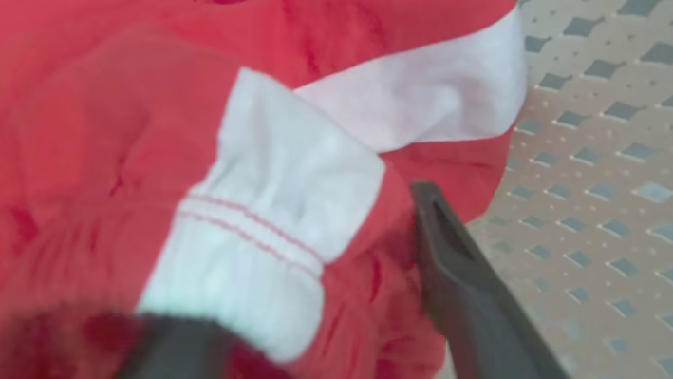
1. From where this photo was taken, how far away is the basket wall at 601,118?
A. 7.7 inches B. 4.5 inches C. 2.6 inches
B. 4.5 inches
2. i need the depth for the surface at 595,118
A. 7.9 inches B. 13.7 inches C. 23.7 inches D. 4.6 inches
D. 4.6 inches
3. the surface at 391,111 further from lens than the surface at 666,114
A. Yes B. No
A. Yes
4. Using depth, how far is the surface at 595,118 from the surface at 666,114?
0.7 inches
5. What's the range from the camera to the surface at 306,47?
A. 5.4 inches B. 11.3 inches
A. 5.4 inches
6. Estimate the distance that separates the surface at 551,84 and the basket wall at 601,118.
0.6 inches
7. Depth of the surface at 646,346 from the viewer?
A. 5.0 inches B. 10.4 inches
A. 5.0 inches
